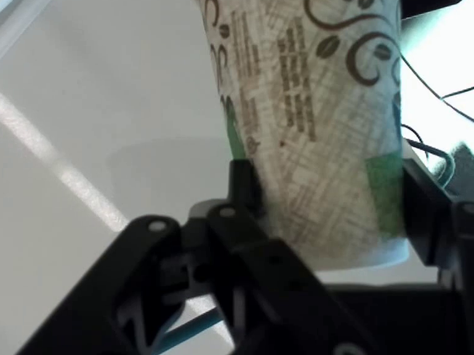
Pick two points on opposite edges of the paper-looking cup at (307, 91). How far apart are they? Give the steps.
Real size ≈ 6.4 cm
Edge pixels: (217, 92), (400, 91)
Size in pixels = sqrt((400 - 217)^2 + (92 - 91)^2) = 183 px
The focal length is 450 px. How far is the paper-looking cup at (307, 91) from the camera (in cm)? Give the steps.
Depth = focal length * real size / size in pixels = 450 * 6.4 / 183 = 15.7 cm
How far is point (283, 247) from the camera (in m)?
0.101
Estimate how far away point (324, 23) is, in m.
0.144
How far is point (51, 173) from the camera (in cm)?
33.8
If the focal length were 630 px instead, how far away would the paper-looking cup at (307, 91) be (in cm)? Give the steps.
Depth = focal length * real size / size in pixels = 630 * 6.4 / 183 = 22.0 cm
